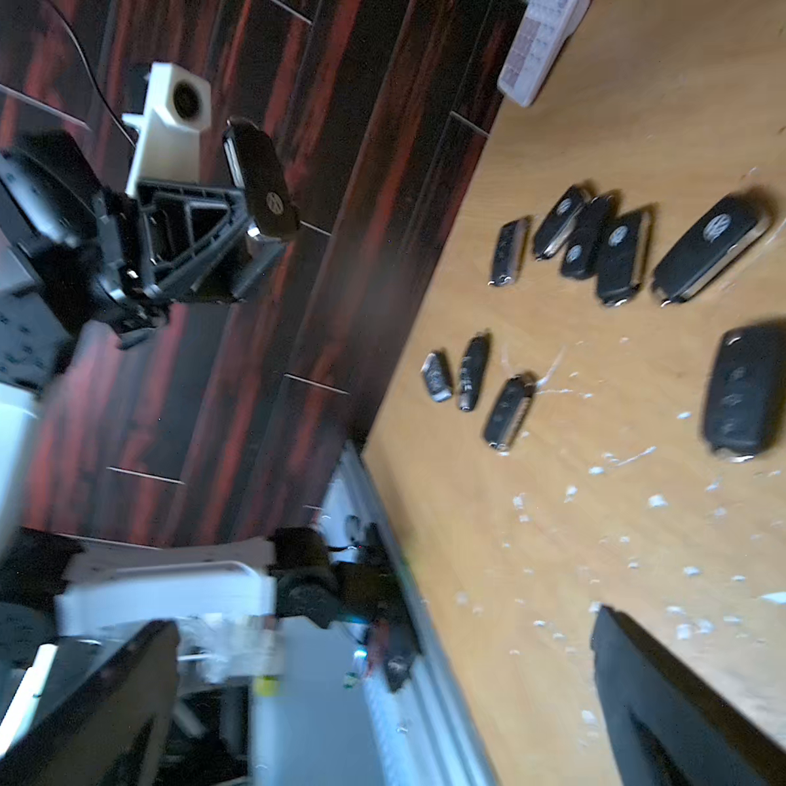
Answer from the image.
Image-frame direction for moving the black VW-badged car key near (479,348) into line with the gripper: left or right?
left
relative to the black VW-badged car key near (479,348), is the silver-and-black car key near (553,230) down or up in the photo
up
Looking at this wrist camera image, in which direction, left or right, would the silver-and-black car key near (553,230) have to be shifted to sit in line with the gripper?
left
